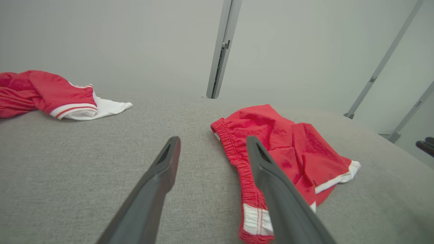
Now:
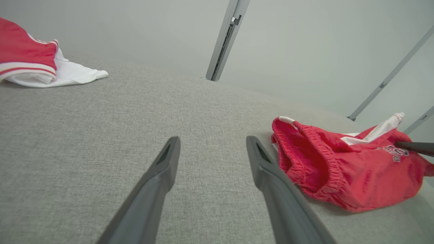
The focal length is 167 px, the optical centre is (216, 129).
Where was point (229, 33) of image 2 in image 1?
[221, 55]
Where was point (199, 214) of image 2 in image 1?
[213, 190]
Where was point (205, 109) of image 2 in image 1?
[209, 121]
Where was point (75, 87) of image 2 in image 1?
[111, 117]
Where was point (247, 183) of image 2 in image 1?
hidden
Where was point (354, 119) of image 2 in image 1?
[352, 115]
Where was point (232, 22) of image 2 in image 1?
[224, 45]
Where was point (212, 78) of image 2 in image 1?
[212, 96]
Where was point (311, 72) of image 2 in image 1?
[301, 78]
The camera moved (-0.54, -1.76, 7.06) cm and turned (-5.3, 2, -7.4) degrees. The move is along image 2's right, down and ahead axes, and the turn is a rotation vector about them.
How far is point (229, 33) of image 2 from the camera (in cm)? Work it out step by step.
Match in image 1: (221, 55)
Lens distortion: small
With the camera's turn undone = (221, 55) rotated by (5.3, -2, 7.4) degrees = (226, 37)
Parallax in y = 37 - 33 = 4 px, too small to triangulate
Depth ≈ 66.3 cm
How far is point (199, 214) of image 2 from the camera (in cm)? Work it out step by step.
Match in image 1: (213, 190)
Lens distortion: small
With the camera's turn undone = (213, 190) rotated by (5.3, -2, 7.4) degrees = (201, 172)
Parallax in y = 172 - 214 = -42 px
Pixels from centre = 172 - 129 = 43 px
Depth = (focal length * move down - pixels from centre * move ahead) / parallax = (167 * (-1.76) - 43 * 7.06) / (-42) = (-293.92 - 303.58) / (-42) = -597.5 / (-42) = 14.2 cm
